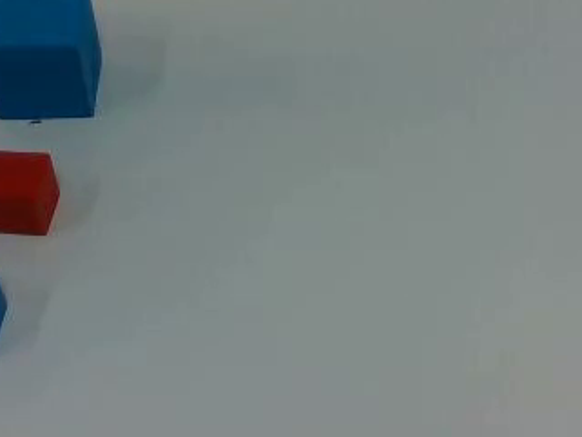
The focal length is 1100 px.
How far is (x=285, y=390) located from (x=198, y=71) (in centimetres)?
20.9

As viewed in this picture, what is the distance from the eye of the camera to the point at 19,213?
507mm

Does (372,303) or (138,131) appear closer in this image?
(372,303)

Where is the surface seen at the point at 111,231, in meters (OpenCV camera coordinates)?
(-0.084, 0.006, 0.518)

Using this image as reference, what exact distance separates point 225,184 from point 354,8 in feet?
0.499

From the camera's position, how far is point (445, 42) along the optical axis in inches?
23.81

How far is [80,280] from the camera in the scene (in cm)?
49.8

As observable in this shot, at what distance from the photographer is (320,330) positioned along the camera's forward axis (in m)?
0.475

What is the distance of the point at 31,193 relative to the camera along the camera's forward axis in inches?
19.68

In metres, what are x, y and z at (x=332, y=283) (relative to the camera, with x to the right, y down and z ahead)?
(0.019, 0.029, 0.493)

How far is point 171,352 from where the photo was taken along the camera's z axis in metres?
0.470

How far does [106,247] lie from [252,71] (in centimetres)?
13.9

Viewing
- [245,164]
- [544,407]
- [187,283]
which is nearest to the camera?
[544,407]

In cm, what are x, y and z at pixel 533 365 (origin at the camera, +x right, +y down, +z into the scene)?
(10.2, 6.2, 46.1)

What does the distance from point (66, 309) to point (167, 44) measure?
185 mm

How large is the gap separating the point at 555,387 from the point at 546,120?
16.2 cm

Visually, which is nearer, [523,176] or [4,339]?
[4,339]

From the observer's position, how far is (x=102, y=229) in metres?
0.519

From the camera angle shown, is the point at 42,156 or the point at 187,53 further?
the point at 187,53

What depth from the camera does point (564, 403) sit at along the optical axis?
0.448 metres

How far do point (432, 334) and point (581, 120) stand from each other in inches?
6.23

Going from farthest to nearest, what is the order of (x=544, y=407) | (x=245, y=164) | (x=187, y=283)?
(x=245, y=164) > (x=187, y=283) > (x=544, y=407)

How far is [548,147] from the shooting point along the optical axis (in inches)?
21.60
